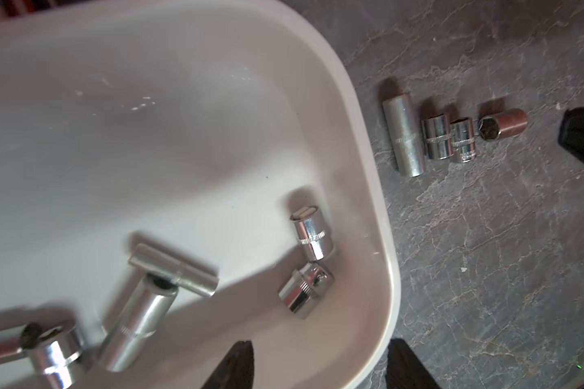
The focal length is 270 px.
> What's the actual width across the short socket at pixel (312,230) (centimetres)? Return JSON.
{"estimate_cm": 2.1}
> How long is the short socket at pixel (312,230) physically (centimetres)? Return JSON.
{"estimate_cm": 3.2}
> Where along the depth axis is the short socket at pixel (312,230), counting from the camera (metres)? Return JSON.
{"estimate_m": 0.167}
